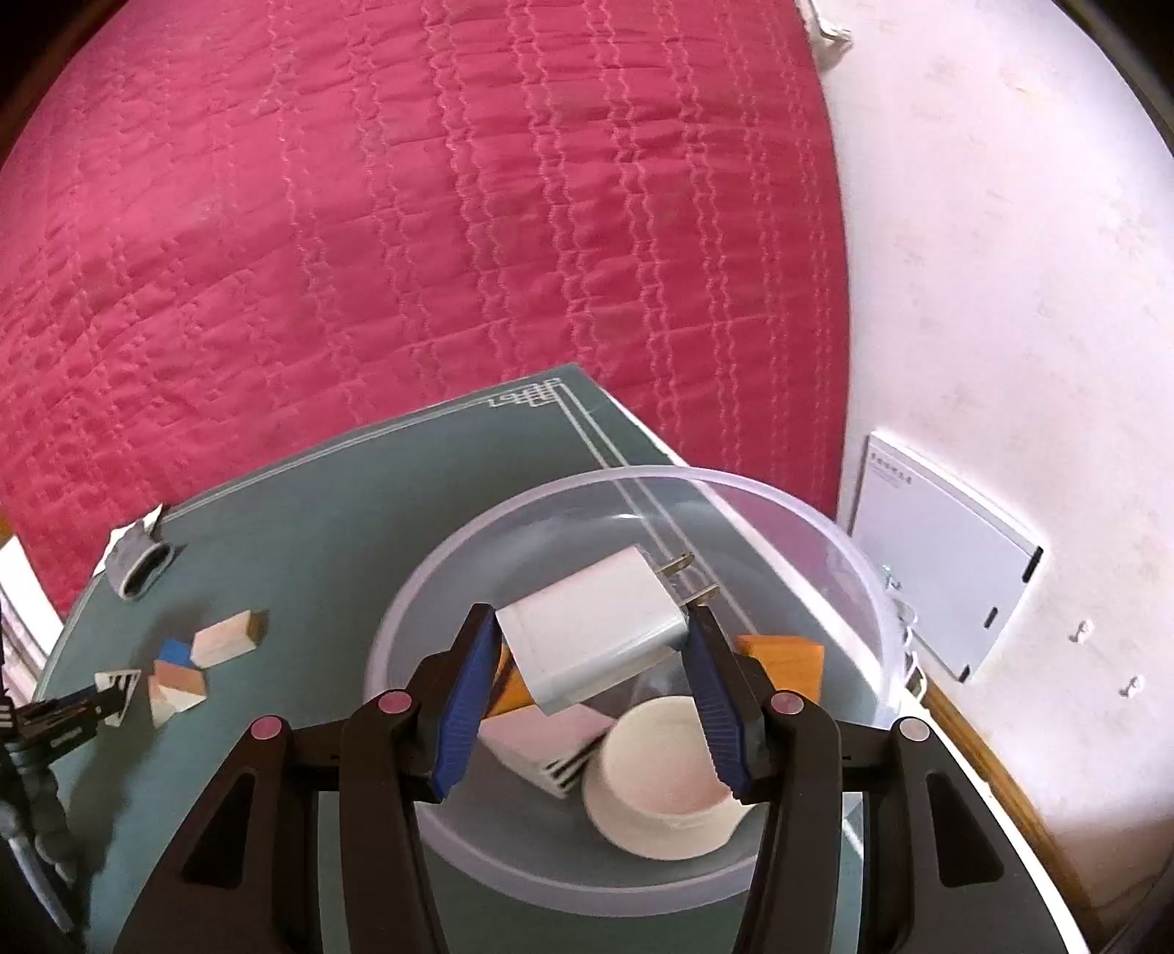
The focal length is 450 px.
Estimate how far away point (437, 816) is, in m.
0.12
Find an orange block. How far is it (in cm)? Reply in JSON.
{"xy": [792, 660], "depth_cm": 15.5}
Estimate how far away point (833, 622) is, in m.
0.19
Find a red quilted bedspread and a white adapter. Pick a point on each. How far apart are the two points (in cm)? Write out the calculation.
Red quilted bedspread: pixel (283, 223), depth ≈ 36.9 cm
White adapter: pixel (609, 621), depth ≈ 10.9 cm
Difference across the image ≈ 50.6 cm
Depth difference = 36.9 − 10.9 = 26.0 cm
Distance = √(difference across the image² + depth difference²) = √(50.6² + 26.0²) = 56.9 cm
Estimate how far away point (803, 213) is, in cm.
53.6
